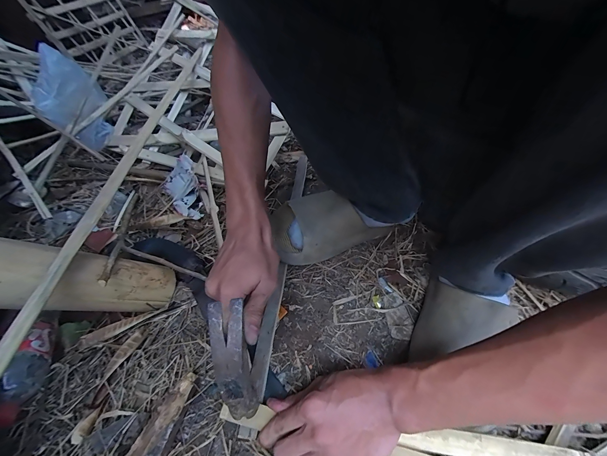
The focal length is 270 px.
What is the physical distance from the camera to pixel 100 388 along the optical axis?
0.322 meters

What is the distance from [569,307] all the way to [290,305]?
0.953ft

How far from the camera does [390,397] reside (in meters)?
0.254

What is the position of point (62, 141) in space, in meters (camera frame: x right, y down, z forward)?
(-0.506, -0.181, 0.564)

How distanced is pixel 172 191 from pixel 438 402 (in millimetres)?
593

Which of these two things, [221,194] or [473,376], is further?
[221,194]

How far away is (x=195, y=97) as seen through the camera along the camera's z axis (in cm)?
88.9

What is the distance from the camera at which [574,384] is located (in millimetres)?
168

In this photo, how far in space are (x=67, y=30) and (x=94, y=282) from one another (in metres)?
1.103

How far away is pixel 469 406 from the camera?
21.0 cm

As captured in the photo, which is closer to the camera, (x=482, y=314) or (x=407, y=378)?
(x=407, y=378)

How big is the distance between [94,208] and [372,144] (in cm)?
36.7

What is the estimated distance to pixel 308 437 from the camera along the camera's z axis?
0.799ft

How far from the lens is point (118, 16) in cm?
115.4

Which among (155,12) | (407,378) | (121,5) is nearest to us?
(407,378)

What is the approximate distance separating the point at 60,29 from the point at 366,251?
1.245 m

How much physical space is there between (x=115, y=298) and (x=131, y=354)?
0.256 feet

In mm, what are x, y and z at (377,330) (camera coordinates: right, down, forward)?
(101, 140, 367)

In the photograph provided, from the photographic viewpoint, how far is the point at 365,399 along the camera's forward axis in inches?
10.12

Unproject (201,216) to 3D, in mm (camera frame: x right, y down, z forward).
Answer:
(-214, -25, 564)

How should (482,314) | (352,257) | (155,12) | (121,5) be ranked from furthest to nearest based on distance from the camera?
(155,12)
(121,5)
(352,257)
(482,314)

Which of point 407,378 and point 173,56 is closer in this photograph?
point 407,378

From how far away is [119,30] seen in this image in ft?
3.753
